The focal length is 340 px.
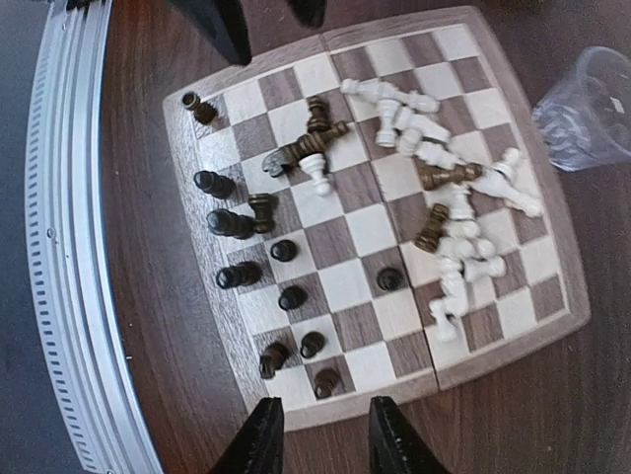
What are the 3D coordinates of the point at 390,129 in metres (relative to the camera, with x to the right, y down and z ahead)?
(0.048, -0.071, 0.217)

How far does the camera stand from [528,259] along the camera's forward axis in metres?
0.216

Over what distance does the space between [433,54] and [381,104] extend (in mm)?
72

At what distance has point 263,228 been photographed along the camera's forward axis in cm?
22.4

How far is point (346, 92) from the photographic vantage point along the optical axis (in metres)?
0.225

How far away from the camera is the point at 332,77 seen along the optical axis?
0.234 m

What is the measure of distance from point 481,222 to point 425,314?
3.01 inches

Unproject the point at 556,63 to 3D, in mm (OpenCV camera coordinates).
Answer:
(232, -168, 243)

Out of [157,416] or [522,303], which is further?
[157,416]

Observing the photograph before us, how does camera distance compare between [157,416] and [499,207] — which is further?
[157,416]

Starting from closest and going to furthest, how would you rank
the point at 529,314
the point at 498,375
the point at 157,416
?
the point at 529,314 → the point at 498,375 → the point at 157,416

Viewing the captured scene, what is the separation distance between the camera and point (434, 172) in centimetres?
21.0

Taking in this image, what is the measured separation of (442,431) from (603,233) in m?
0.231

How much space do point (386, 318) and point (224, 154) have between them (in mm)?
167

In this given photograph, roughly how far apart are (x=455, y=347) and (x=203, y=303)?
19.8cm

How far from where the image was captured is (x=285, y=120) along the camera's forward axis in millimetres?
235

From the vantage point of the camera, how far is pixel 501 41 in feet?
0.817

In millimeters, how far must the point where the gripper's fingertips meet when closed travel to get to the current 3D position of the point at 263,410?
21

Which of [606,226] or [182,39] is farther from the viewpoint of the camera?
[182,39]

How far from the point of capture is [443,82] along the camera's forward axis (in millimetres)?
227

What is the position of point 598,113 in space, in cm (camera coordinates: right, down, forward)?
(24.1, -10.5, 20.7)

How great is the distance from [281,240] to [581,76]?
0.235 m

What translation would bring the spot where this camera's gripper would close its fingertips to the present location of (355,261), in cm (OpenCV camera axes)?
(2.2, -3.6, 13.4)

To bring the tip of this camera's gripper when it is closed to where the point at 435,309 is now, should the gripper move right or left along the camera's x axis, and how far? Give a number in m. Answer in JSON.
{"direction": "right", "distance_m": 0.075}

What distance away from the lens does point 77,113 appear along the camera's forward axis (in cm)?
28.2

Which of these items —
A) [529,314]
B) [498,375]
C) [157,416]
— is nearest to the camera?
[529,314]

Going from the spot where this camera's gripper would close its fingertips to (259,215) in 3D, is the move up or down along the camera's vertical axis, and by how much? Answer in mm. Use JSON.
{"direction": "up", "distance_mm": 67}
